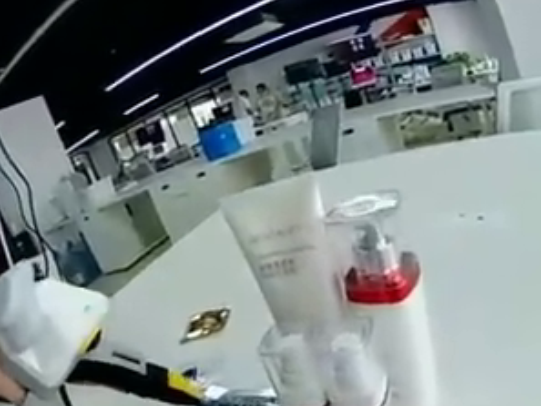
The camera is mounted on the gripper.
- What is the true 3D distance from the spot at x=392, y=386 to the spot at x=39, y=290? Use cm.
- around 22.6 cm
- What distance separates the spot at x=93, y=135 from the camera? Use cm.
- around 543.4 cm
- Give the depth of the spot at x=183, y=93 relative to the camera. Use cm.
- around 575.8 cm
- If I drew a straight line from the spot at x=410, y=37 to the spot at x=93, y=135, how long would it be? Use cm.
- around 493.4 cm
